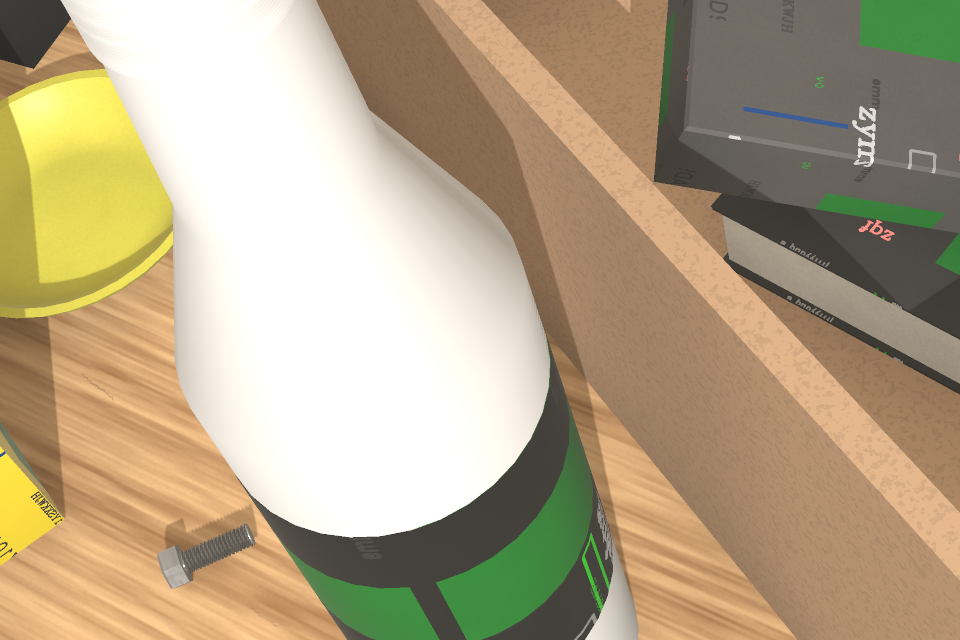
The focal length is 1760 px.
Does the bowl at (74, 197) appear closer to the camera than the bolt at (202, 555) in this picture?
No.

Does pixel (285, 266) appear closer to the camera than pixel (60, 411) in this picture?
Yes.

Does pixel (371, 607) appear closer to the camera than pixel (665, 18) in this picture?
Yes.

Does pixel (104, 577) appear closer to the camera than pixel (371, 412) in this picture?
No.

For this image, determine the depth of pixel (726, 352). (Unit: inches)
Approx. 12.0 in.

The bowl at (74, 197) to the bolt at (202, 555), how far, in inches?
Approx. 5.1 in.

